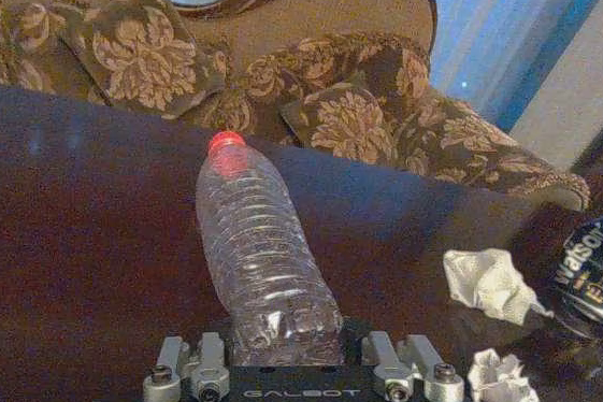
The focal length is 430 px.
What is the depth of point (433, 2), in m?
1.688
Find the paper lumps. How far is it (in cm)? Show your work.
Pixel: (488, 284)
Endpoints: (464, 251), (514, 324)
Span in pixels = sqrt((514 - 464)^2 + (324 - 251)^2) = 88 px
Actual span: about 7.4 cm
Distance from the camera = focal length * actual span / span in pixels = 430 * 7.4 / 88 = 36.2 cm
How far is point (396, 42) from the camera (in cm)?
148.9
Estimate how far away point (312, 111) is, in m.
1.398
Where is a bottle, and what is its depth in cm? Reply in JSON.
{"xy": [260, 259], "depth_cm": 20.7}
